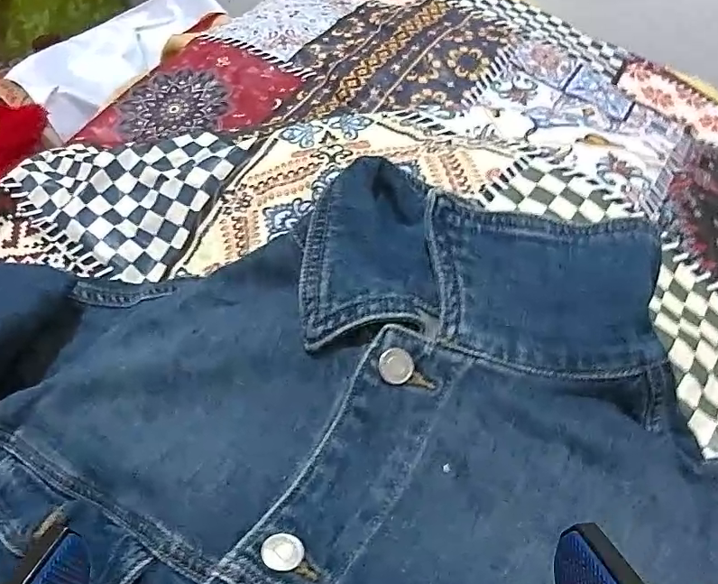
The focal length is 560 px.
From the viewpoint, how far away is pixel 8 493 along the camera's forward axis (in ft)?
0.760

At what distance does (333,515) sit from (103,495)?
10.8 cm

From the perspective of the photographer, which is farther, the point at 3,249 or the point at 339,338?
the point at 3,249

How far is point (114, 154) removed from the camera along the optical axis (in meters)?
0.393

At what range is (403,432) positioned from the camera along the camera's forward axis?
0.767 feet

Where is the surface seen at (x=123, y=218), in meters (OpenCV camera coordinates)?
(-0.173, -0.058, 0.383)

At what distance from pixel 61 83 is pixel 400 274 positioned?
0.647 metres

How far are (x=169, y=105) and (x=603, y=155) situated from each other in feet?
1.313

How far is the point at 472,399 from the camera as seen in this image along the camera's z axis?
24.0 cm

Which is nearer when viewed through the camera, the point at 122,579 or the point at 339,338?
the point at 122,579

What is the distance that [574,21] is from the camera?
1.198 meters

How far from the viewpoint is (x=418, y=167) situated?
34.6 centimetres

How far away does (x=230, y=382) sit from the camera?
257 millimetres

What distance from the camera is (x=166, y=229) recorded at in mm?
381

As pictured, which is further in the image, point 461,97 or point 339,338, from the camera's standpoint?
point 461,97

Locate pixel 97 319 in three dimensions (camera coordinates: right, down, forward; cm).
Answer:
(-15.3, 1.3, 30.1)

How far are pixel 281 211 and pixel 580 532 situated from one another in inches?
11.83
